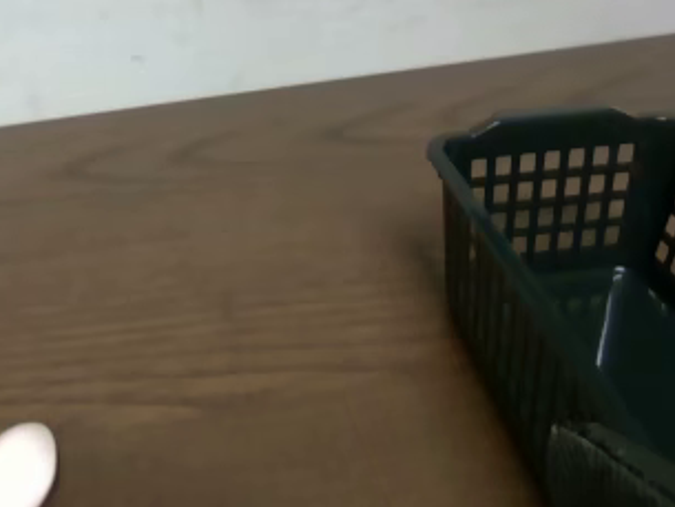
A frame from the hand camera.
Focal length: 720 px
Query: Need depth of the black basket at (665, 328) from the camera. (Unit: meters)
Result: ~0.371 m
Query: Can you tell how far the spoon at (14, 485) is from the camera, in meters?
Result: ~0.275 m
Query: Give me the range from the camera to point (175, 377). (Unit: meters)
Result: ~0.338 m
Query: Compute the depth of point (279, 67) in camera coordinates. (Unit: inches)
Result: ~24.0 in
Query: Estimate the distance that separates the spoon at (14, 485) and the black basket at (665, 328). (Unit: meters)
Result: ~0.301 m
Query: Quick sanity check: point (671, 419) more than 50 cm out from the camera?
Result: Nope
